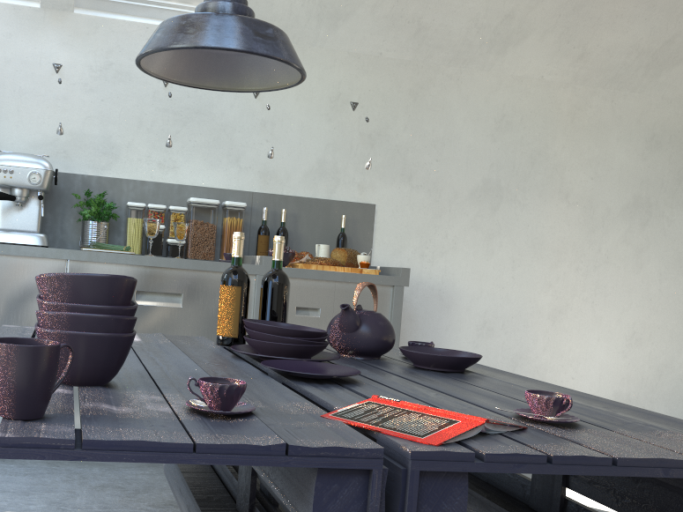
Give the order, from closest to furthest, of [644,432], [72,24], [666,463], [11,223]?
[666,463], [644,432], [11,223], [72,24]

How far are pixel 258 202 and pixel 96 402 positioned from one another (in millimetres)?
3371

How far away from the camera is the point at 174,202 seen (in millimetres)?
4370

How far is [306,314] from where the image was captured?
4097mm

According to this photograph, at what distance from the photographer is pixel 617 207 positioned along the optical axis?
212 inches

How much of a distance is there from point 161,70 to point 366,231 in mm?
2814

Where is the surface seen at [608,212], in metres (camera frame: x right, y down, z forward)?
(1.71, -0.27, 5.35)

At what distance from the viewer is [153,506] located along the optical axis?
310 centimetres

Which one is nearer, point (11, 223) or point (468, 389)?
point (468, 389)

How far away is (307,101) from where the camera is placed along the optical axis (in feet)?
15.3

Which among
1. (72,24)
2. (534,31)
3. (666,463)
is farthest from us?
(534,31)

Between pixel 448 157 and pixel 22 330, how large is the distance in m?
3.32

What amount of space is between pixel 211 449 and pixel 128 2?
3830 millimetres

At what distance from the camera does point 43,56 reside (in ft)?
13.6

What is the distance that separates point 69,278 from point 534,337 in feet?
14.0

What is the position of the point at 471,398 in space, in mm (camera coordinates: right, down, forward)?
(275, 309, 1708)

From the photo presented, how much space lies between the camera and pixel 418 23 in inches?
185

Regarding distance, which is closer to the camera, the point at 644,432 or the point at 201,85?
the point at 644,432

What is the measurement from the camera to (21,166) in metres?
3.73

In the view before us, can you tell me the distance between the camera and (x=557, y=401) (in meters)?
1.47

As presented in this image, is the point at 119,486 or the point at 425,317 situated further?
the point at 425,317

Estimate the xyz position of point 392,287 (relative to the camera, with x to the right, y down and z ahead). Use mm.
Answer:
(268, 174, 4250)

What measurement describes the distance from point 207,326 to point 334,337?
172 centimetres
